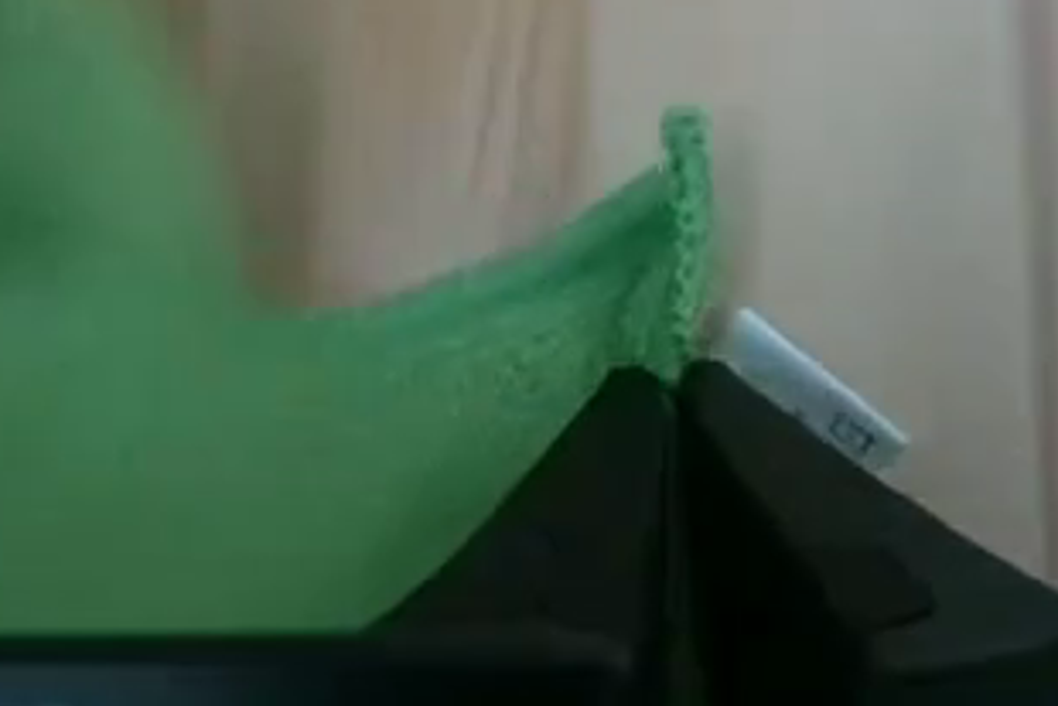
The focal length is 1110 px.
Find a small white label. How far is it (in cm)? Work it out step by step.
Pixel: (766, 359)
Edges: (727, 329), (892, 461)
Span in the image = √((892 − 727)² + (461 − 329)²) = 211 px
True span ≈ 2.0 cm
Distance = focal length × true span ÷ span in the image = 1110 × 2.0 ÷ 211 = 10.5 cm
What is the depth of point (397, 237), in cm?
11.7
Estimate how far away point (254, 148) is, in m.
0.12
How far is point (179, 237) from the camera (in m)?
0.12
